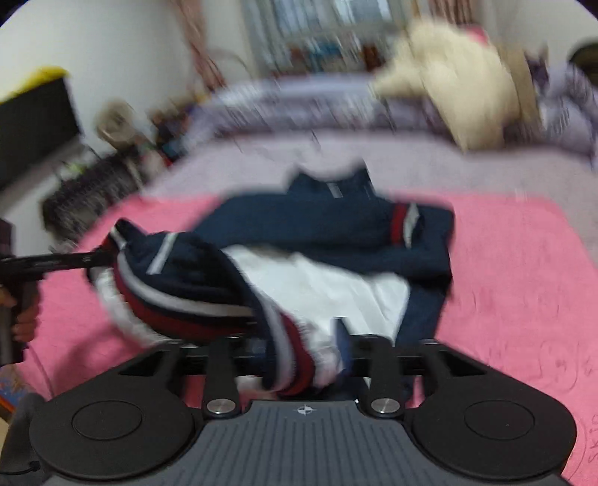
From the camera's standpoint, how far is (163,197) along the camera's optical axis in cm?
78.4

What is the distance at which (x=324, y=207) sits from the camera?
1.478 ft

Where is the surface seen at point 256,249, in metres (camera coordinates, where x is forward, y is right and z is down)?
(0.423, -0.075, -0.015)

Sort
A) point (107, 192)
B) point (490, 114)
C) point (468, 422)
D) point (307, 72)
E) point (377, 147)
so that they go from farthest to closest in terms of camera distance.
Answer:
point (307, 72) > point (107, 192) > point (377, 147) > point (490, 114) > point (468, 422)

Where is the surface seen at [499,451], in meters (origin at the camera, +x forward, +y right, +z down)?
(0.035, 0.038, 0.038)

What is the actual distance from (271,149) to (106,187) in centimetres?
119.5

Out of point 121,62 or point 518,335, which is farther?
point 121,62

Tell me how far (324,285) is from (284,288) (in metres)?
0.051

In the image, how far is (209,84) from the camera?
7.182ft

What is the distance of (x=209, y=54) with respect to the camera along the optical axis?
2058 mm

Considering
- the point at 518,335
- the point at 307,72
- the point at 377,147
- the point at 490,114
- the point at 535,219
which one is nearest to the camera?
the point at 518,335

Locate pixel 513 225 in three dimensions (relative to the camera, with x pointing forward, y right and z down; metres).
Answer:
(0.385, 0.359, -0.058)

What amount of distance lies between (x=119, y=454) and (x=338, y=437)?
44 millimetres

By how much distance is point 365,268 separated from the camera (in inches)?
14.05

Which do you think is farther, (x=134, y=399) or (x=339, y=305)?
(x=339, y=305)

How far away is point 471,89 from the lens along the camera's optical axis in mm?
576

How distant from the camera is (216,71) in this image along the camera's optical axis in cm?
213.1

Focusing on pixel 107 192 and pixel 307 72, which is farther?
pixel 307 72

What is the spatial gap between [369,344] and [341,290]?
0.245 m

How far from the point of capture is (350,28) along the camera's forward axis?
2.193 meters

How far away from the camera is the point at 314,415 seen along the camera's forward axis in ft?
0.178

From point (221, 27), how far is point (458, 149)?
256.7 centimetres

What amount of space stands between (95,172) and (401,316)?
1.786m
